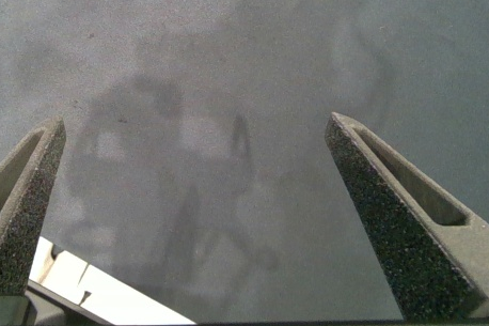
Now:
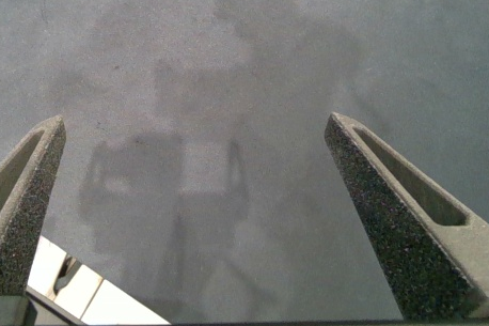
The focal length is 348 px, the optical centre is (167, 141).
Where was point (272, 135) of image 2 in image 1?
[272, 106]
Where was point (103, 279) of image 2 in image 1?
[93, 266]
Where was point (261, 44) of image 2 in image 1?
[258, 1]
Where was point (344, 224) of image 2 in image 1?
[348, 200]
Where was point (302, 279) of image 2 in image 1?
[303, 257]
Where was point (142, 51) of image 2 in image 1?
[120, 15]
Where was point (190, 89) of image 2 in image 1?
[178, 58]
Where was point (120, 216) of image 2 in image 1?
[106, 202]
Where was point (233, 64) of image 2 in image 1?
[226, 27]
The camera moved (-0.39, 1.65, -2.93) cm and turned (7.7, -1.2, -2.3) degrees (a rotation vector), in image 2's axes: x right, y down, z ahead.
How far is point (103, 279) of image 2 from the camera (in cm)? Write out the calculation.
Match in image 1: (93, 266)
Lens distortion: small
Corrected for the turn = (93, 266) rotated by (-7.7, 1.2, 2.3) degrees = (90, 318)
Disparity in y = 318 - 279 = 39 px
Pixels from centre = 318 - 141 = 177 px
Depth = (focal length * move down - pixels from centre * move ahead) / disparity = (348 * 1.65 - 177 * (-2.93)) / 39 = (574.2 - (-518.61)) / 39 = 1092.81 / 39 = 28.0 cm
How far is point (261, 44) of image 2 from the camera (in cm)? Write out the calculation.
Match in image 1: (258, 1)
Lens distortion: small
Corrected for the turn = (258, 1) rotated by (-7.7, 1.2, 2.3) degrees = (266, 56)
Disparity in y = 56 - 44 = 12 px
Pixels from centre = 56 - 141 = -85 px
Depth = (focal length * move down - pixels from centre * move ahead) / disparity = (348 * 1.65 - (-85) * (-2.93)) / 12 = (574.2 - 249.05) / 12 = 325.15 / 12 = 27.1 cm
